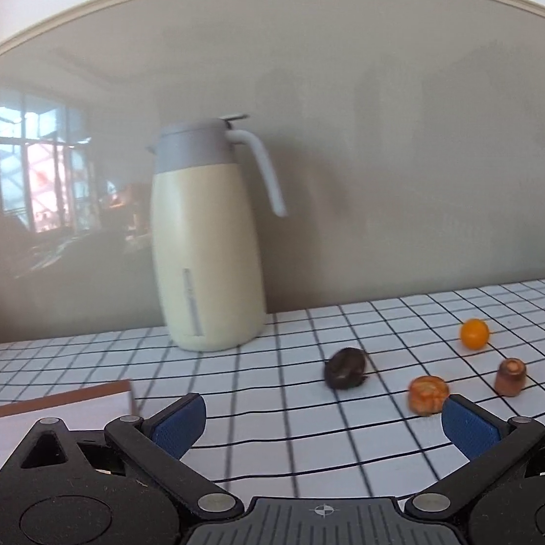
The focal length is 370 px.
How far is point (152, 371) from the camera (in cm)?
37.9
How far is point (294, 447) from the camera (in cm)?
26.3
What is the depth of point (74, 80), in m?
0.393
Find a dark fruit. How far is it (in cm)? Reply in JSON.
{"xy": [345, 367], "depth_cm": 32.6}
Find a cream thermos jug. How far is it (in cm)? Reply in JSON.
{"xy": [207, 245], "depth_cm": 38.3}
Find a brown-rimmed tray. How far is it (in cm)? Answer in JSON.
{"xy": [56, 401], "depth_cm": 24.6}
